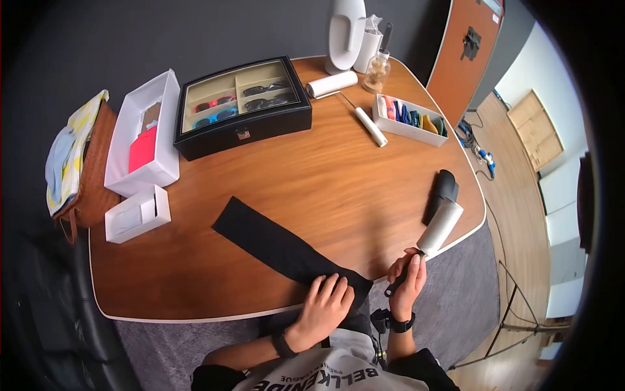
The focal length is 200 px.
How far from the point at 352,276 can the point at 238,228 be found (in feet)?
0.861

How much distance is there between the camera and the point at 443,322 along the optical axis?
0.817m

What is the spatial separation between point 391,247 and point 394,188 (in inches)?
5.58

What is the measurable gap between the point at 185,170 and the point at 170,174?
0.051m

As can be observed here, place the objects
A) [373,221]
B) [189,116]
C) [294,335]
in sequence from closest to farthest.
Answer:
[294,335] < [373,221] < [189,116]

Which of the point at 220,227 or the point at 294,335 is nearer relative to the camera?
the point at 294,335

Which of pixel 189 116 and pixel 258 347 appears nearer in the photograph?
pixel 258 347

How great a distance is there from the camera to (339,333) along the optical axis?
462 millimetres

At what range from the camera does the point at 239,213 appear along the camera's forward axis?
432 millimetres

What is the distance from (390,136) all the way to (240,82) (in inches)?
17.96

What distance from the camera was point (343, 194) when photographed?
0.437 metres

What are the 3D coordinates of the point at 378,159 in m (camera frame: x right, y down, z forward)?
(0.227, -0.108, 0.461)

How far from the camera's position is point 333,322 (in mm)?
296

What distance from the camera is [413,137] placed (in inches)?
17.50

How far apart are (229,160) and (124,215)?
34.2 cm

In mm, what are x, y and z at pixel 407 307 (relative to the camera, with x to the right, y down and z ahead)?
(222, 197, 290)

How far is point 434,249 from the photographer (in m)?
0.265

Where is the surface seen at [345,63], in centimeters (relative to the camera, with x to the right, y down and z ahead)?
(16.6, -41.3, 47.1)

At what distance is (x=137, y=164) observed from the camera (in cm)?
45.4

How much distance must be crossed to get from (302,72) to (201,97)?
0.342 metres

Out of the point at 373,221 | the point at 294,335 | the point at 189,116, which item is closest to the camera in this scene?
the point at 294,335

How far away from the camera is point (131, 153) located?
0.470 metres

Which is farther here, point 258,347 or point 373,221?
point 373,221
